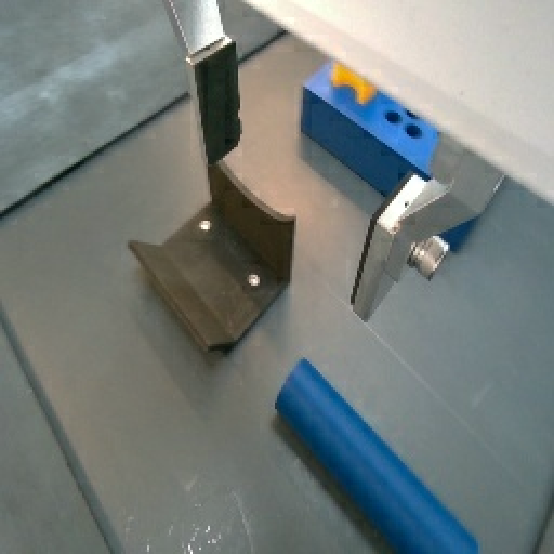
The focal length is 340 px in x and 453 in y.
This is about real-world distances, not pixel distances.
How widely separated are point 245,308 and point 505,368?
0.246 metres

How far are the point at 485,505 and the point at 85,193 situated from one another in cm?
46.1

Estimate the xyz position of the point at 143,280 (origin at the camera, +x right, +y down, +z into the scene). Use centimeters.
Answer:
(-13.1, 0.3, 34.8)

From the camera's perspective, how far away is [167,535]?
0.251 metres

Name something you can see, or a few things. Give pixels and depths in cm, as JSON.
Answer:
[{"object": "fixture", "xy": [217, 271], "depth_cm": 34.4}, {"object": "rod", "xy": [366, 459], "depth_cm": 23.8}]

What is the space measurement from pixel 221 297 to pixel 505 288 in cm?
29.2

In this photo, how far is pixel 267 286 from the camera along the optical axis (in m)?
0.337

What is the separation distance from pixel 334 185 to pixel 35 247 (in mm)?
341

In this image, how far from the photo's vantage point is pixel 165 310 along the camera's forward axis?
33.3cm

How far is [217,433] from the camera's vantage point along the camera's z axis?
0.283 m

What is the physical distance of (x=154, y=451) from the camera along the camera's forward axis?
27.6 cm

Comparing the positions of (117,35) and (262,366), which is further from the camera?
(117,35)

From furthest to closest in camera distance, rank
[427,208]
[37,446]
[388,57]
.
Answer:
[37,446] → [427,208] → [388,57]

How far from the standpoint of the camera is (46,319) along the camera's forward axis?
0.327 meters

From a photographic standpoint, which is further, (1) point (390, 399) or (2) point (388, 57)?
(1) point (390, 399)

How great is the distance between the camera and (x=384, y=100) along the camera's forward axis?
1.318 ft

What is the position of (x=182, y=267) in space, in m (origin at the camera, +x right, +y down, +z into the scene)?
(-0.090, -0.007, 0.347)

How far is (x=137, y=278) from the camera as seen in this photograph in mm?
349
